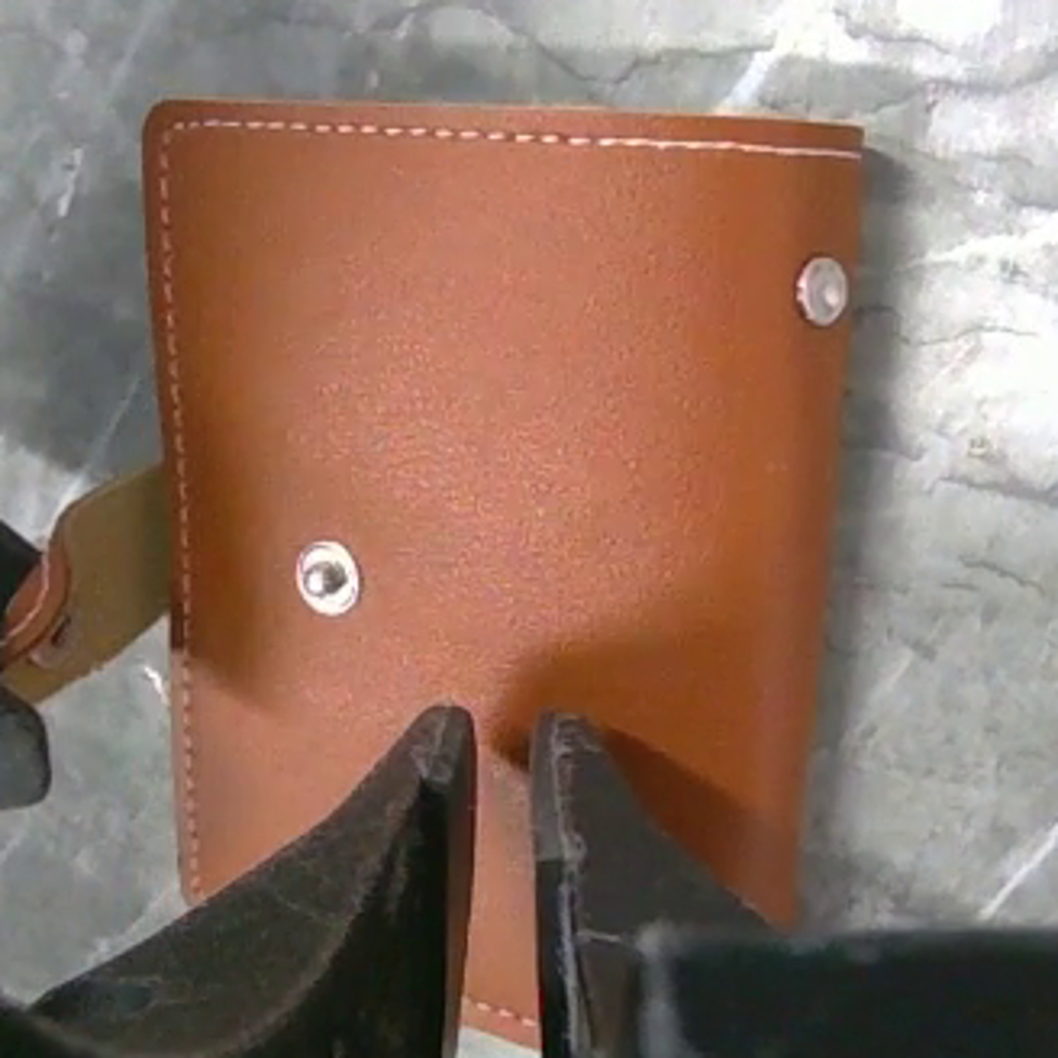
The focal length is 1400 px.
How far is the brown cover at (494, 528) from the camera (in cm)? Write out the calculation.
True size ≈ 10.3 cm
Endpoints: (483, 1026), (504, 110)
Size in the image = √((504 - 483)² + (1026 - 110)²) = 916 px
Distance from the camera = focal length × true size / size in the image = 1400 × 10.3 / 916 = 15.7 cm
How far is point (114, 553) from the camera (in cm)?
16.7
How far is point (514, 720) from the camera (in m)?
0.15
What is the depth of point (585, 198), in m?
0.14
